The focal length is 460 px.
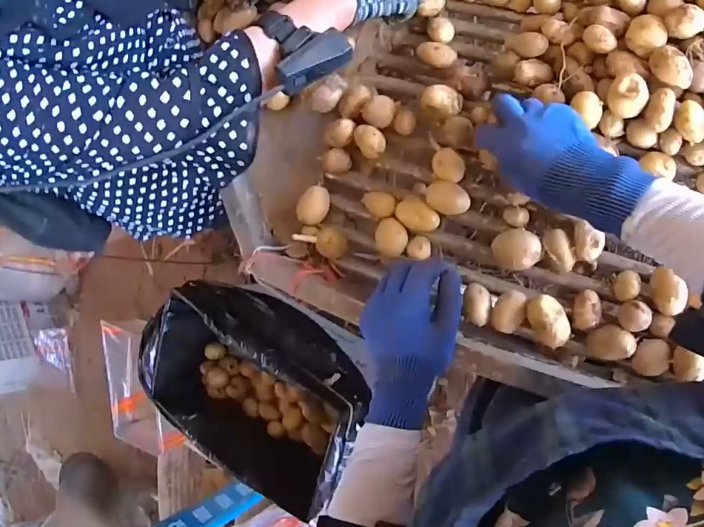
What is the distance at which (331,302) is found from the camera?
0.48m

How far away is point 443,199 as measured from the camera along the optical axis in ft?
1.51

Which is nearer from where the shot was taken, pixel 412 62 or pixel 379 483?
pixel 379 483

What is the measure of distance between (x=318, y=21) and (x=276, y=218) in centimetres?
26.8

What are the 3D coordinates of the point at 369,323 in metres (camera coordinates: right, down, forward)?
(0.016, 0.058, 0.439)

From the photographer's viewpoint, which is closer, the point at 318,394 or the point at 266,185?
the point at 266,185

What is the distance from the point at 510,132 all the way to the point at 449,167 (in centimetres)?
10.1

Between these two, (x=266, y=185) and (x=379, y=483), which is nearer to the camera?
(x=379, y=483)

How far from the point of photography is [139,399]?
3.537 ft

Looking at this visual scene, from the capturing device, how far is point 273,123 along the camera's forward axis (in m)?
0.59

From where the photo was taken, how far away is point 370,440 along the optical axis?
38.8 cm

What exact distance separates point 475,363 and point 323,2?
1.216ft

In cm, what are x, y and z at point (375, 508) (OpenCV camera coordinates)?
(0.8, 21.1, 35.2)

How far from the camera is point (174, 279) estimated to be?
67.28 inches

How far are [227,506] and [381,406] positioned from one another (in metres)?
0.62

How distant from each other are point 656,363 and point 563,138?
23.8cm

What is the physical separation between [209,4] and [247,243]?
415mm

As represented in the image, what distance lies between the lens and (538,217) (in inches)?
17.03

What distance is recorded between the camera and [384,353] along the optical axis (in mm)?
426

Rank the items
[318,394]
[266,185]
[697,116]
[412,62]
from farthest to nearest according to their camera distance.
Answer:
[318,394] > [266,185] > [412,62] > [697,116]

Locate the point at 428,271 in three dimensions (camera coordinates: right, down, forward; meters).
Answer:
(0.069, 0.008, 0.409)

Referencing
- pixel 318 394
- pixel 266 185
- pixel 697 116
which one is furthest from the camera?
pixel 318 394

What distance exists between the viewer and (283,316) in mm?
746
